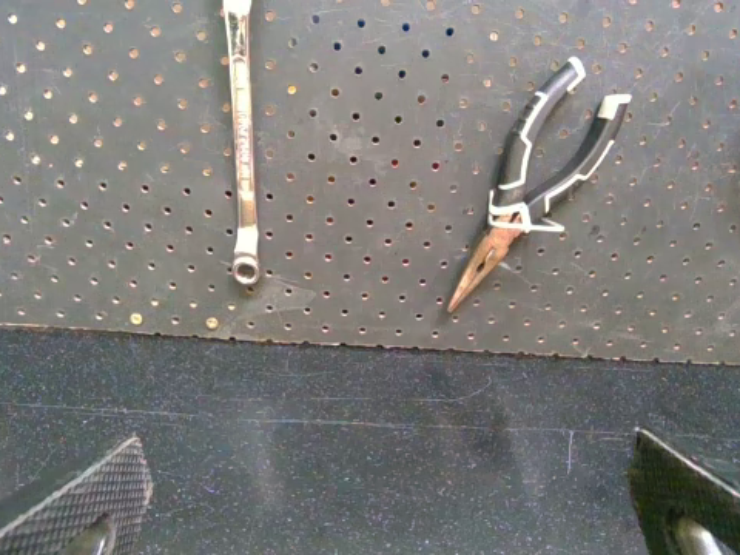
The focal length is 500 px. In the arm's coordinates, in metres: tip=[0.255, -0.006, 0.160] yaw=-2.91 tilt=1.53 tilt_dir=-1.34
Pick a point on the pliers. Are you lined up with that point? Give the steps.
Pliers: at (518, 210)
Where the gripper would land if lowered straight down: below the picture
Offset right in the picture ≈ 0.077 m
Offset up in the picture ≈ 0.231 m
Picture right, in the arm's axes = (cos(yaw), sin(yaw)) = (cos(-2.91), sin(-2.91)) = (-0.973, -0.230)
Picture up, in the arm's axes = (-sin(yaw), cos(yaw)) = (0.230, -0.973)
Move = offset right * picture right + offset up * picture up = 0.077 * (-0.973, -0.230) + 0.231 * (0.230, -0.973) = (-0.022, -0.242) m
Goal = tip + move = (0.255, -0.006) + (-0.022, -0.242) = (0.233, -0.248) m
Length of the move = sqrt((-0.022)^2 + (-0.242)^2) = 0.243 m
Lined up (within 0.02 m)? 0.243 >= 0.02, so no
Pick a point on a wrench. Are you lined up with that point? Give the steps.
Wrench: at (241, 54)
Where the gripper would land if lowered straight down: below the picture
Offset right in the picture ≈ -0.098 m
Offset up in the picture ≈ 0.239 m
Picture right, in the arm's axes = (cos(yaw), sin(yaw)) = (cos(-2.91), sin(-2.91)) = (-0.973, -0.230)
Picture up, in the arm's axes = (-sin(yaw), cos(yaw)) = (0.230, -0.973)
Move = offset right * picture right + offset up * picture up = -0.098 * (-0.973, -0.230) + 0.239 * (0.230, -0.973) = (0.150, -0.210) m
Goal = tip + move = (0.255, -0.006) + (0.150, -0.210) = (0.405, -0.216) m
Length of the move = sqrt(0.150^2 + (-0.210)^2) = 0.258 m
Lined up (within 0.02 m)? 0.258 >= 0.02, so no
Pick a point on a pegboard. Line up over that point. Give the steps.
Pegboard: at (67, 205)
Where the gripper would land if lowered straight down: below the picture
Offset right in the picture ≈ -0.208 m
Offset up in the picture ≈ 0.220 m
Picture right, in the arm's axes = (cos(yaw), sin(yaw)) = (cos(-2.91), sin(-2.91)) = (-0.973, -0.230)
Picture up, in the arm's axes = (-sin(yaw), cos(yaw)) = (0.230, -0.973)
Move = offset right * picture right + offset up * picture up = -0.208 * (-0.973, -0.230) + 0.220 * (0.230, -0.973) = (0.253, -0.166) m
Goal = tip + move = (0.255, -0.006) + (0.253, -0.166) = (0.508, -0.172) m
Length of the move = sqrt(0.253^2 + (-0.166)^2) = 0.303 m
Lined up already (within 0.02 m)? 0.303 >= 0.02, so no
